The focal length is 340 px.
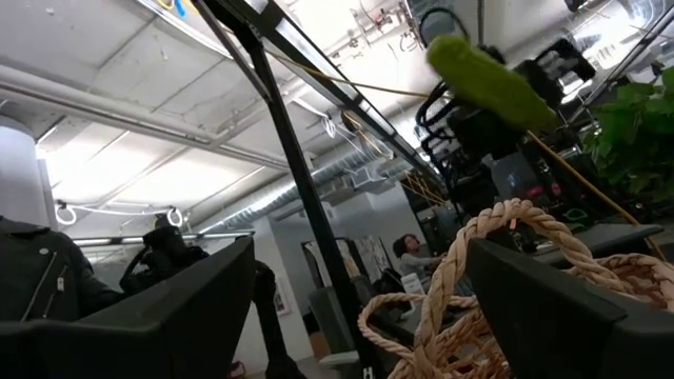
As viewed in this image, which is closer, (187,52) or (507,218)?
(507,218)

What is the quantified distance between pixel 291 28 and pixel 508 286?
1.86 meters

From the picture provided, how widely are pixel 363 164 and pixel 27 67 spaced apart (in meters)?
4.01

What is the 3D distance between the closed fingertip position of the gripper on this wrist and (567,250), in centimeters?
14.2

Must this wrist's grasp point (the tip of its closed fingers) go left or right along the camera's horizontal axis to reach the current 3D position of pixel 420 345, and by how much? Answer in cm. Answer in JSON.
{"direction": "right", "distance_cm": 2.9}

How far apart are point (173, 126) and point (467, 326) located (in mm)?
3576

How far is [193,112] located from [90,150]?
3.443 ft

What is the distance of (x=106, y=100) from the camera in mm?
2796

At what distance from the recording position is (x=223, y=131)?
12.302 ft

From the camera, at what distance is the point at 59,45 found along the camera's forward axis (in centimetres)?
232.9

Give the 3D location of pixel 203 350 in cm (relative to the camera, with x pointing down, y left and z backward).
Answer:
(3.3, 2.7, -7.0)

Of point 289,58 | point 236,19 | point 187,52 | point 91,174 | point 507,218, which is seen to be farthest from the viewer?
point 91,174

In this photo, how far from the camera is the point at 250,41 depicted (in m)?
0.95

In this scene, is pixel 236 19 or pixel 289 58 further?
pixel 289 58

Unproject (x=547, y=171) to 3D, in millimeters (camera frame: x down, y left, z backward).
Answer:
(-62, -650, -1030)

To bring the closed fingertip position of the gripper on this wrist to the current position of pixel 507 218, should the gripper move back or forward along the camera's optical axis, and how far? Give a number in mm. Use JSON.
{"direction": "forward", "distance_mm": 63}

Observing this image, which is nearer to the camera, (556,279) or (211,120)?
(556,279)

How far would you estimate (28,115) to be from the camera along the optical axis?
8.870 feet

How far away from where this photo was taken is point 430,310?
152 mm

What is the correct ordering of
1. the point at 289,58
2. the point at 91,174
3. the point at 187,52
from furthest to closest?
the point at 91,174
the point at 187,52
the point at 289,58

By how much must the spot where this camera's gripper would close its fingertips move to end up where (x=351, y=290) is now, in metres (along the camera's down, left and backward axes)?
(0.206, -0.029, -0.665)

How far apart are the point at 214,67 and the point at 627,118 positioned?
315.6 cm

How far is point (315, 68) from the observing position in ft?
6.82

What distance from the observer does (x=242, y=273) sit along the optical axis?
90 mm

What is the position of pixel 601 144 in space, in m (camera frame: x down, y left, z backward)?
(-0.072, -0.416, -0.522)

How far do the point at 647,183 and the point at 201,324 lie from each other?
0.70m

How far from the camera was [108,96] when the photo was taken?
2865 mm
